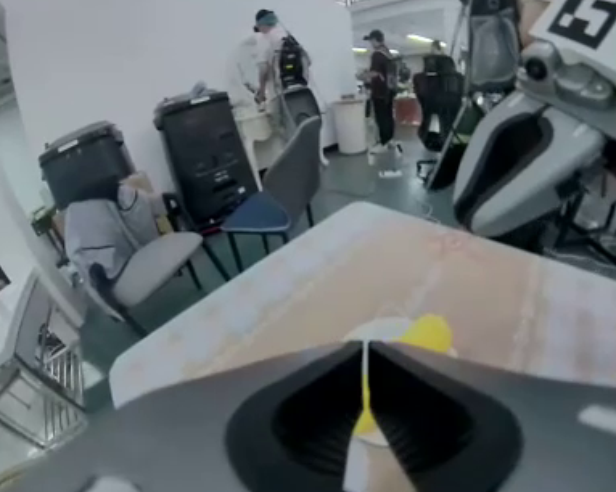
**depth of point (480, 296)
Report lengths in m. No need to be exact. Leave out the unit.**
0.3

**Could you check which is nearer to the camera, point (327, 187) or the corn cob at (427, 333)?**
corn cob at (427, 333)

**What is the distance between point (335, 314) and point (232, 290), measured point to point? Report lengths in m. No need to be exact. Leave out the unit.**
0.2

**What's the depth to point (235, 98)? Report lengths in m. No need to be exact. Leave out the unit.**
2.3

